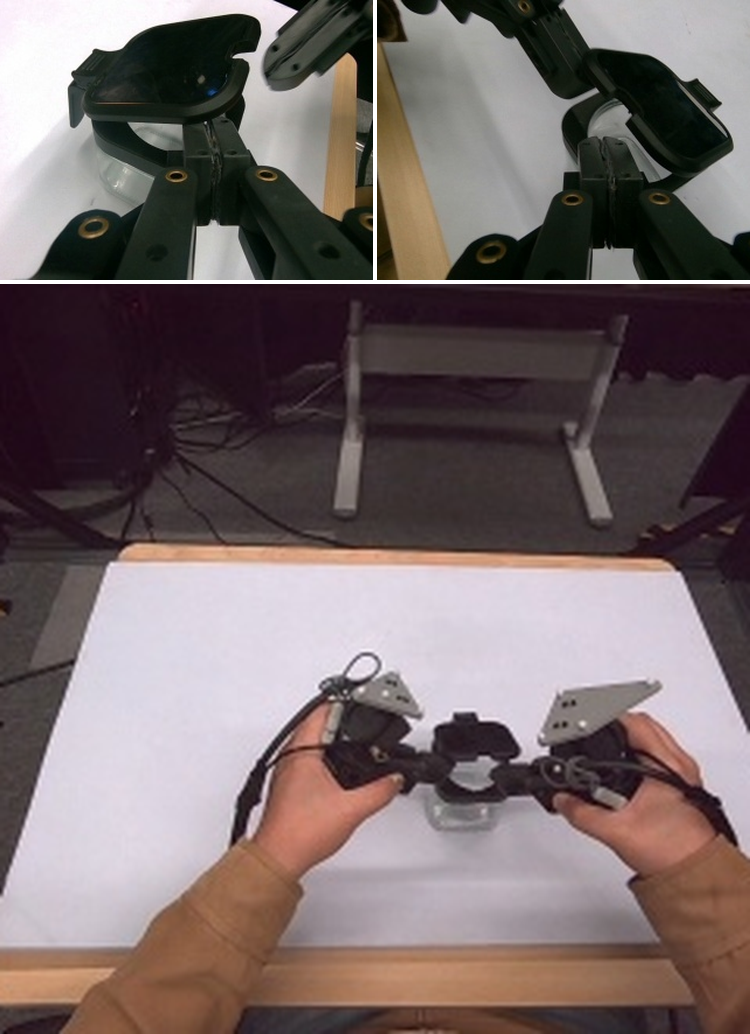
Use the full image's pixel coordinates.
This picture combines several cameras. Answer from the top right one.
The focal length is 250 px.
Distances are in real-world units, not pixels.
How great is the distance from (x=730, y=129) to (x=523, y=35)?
0.22 meters

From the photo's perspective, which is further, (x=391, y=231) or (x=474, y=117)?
(x=474, y=117)

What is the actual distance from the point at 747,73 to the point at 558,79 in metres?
0.25

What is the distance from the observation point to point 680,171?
11.5cm

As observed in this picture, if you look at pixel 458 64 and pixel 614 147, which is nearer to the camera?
pixel 614 147

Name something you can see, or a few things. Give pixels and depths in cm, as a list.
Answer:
- lid (664, 113): 12.0 cm

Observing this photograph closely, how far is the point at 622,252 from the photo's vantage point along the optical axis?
0.19 m

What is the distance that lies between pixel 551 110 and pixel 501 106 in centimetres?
4.9

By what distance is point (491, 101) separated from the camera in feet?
0.84

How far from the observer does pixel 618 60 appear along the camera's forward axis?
12.2 centimetres

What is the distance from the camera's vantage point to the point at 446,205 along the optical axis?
0.697 feet

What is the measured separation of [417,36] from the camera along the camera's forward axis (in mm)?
294

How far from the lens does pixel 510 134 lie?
0.783 feet

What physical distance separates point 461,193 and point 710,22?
33.1 cm

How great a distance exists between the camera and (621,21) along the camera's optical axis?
0.30 metres

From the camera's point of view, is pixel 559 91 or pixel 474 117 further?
pixel 474 117

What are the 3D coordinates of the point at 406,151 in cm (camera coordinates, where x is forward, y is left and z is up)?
(23.6, 14.0, -1.0)

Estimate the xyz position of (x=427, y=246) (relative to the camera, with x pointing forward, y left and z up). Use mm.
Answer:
(200, 104, -82)
